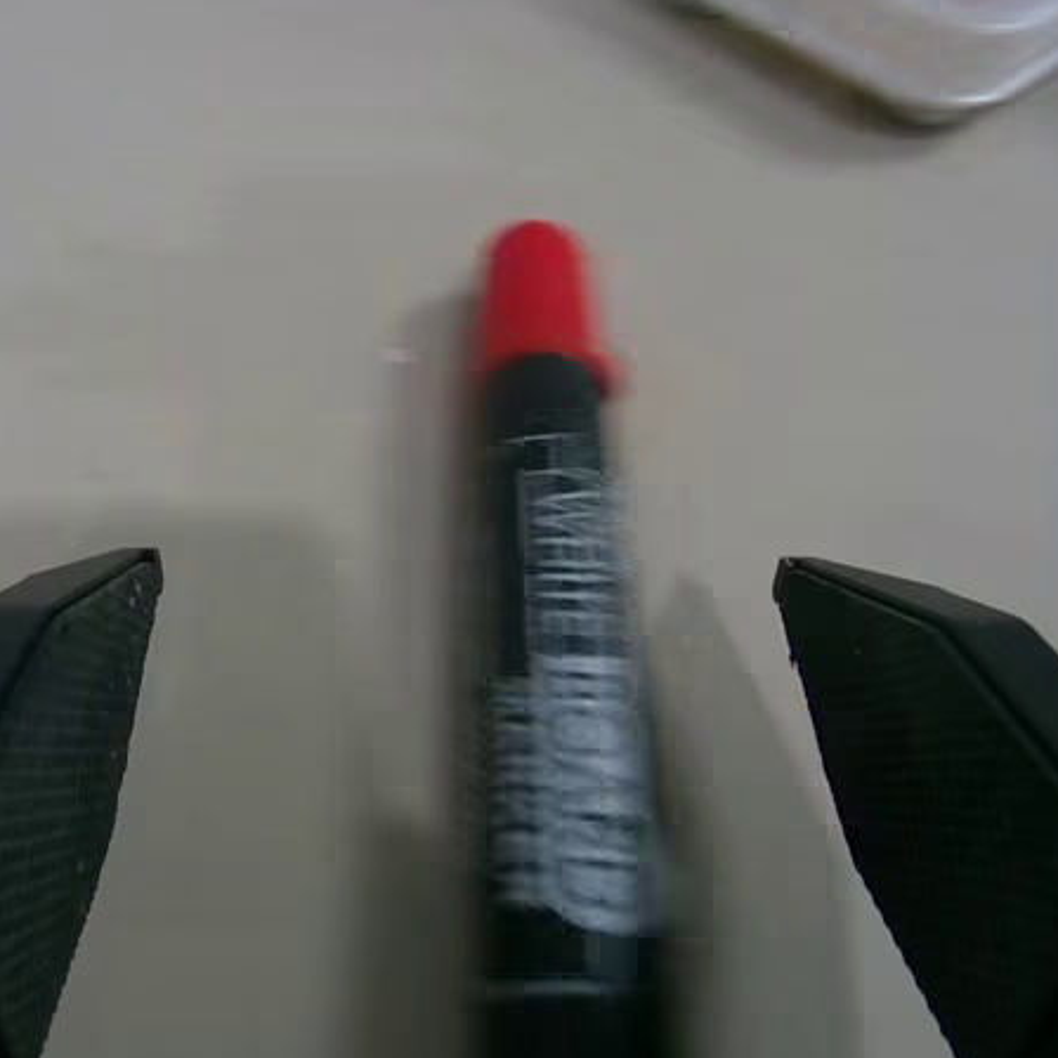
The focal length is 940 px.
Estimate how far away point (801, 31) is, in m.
0.186
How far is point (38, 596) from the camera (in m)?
0.080
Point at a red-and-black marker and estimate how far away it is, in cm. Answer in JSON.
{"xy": [565, 846], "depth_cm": 8.7}
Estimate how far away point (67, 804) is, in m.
0.074
